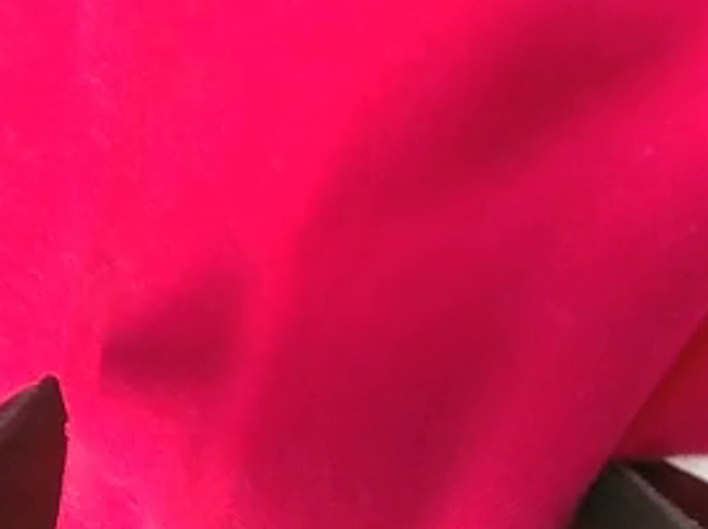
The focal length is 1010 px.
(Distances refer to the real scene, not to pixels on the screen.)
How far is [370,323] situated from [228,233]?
0.022 meters

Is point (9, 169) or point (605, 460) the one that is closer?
point (605, 460)

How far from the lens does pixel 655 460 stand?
0.113 meters

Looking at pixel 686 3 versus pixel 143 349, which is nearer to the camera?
pixel 686 3

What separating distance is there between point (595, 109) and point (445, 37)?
0.058 feet

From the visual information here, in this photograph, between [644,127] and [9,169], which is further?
[9,169]

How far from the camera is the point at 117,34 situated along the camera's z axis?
12.8 cm

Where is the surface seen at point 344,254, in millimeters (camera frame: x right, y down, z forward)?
(-1, -1, 123)

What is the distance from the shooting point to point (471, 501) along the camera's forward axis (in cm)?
12.3

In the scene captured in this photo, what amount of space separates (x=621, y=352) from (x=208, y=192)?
54 millimetres

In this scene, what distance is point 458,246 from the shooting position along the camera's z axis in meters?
0.117

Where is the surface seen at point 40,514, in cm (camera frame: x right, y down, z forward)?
(-4.2, 3.3, 13.2)

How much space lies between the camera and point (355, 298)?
0.124m

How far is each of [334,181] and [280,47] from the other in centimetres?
1.7

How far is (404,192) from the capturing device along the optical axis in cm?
11.8

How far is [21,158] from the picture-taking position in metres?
0.144

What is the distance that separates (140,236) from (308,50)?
0.036 m

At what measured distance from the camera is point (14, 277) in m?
0.151

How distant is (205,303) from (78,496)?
0.150 ft

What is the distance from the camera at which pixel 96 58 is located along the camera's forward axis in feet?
0.432

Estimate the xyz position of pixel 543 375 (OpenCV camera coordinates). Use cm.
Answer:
(2.1, 1.3, 11.5)
